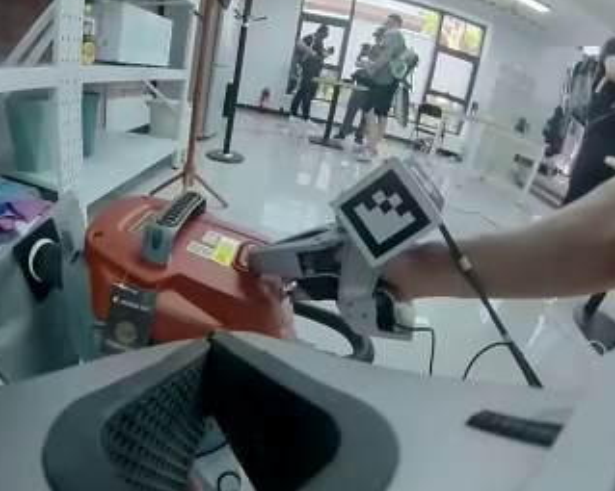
Of the point at (130, 245) and the point at (178, 41), the lower depth value goes to the point at (130, 245).
Of the point at (33, 12) and the vacuum at (166, 270), the lower depth value goes to the vacuum at (166, 270).
Of the point at (270, 174) and the point at (440, 158), the lower depth value goes to the point at (270, 174).
Of the point at (45, 334) and the point at (78, 4), the lower depth value goes to the point at (45, 334).
distance from the vacuum at (166, 270) to the point at (78, 4) is roughly 790 millimeters
Going straight from the point at (440, 158) to the point at (270, 174) covers 3976 millimeters.
